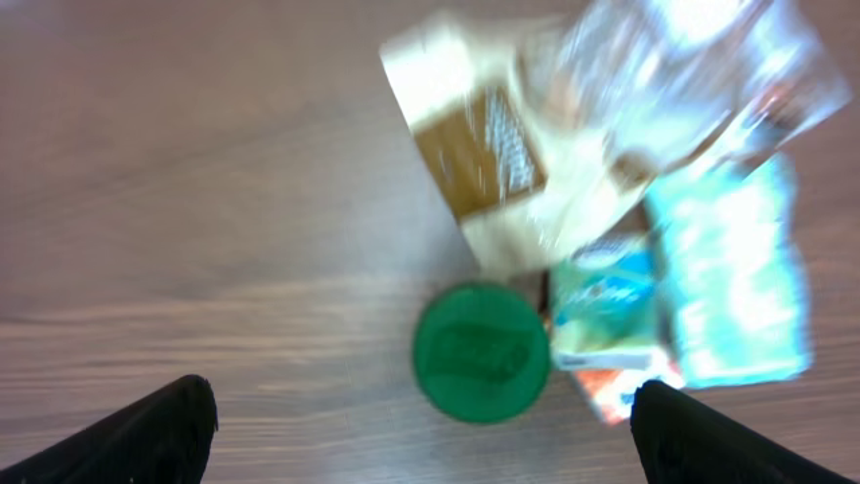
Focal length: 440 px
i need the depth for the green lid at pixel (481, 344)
8.0 inches.
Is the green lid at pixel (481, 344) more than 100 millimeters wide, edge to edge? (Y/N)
N.
